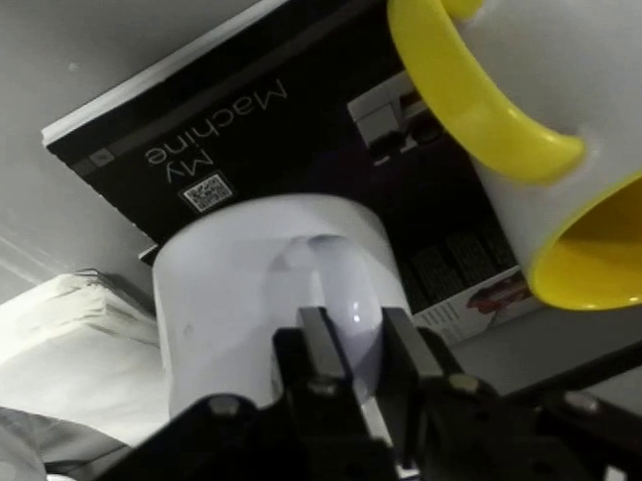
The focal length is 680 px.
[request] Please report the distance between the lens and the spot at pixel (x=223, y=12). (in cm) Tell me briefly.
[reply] The camera sees the spot at pixel (x=223, y=12) at a depth of 21.0 cm.
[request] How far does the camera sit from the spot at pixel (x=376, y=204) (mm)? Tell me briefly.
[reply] The range from the camera to the spot at pixel (x=376, y=204) is 318 mm.
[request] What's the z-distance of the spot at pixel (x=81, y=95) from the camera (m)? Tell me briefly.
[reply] From the viewpoint of this photo, the spot at pixel (x=81, y=95) is 0.215 m away.
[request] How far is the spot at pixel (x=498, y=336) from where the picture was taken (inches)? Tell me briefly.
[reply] The spot at pixel (x=498, y=336) is at a depth of 16.4 in.
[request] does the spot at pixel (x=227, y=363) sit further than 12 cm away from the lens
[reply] Yes
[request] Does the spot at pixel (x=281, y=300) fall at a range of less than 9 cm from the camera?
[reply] No
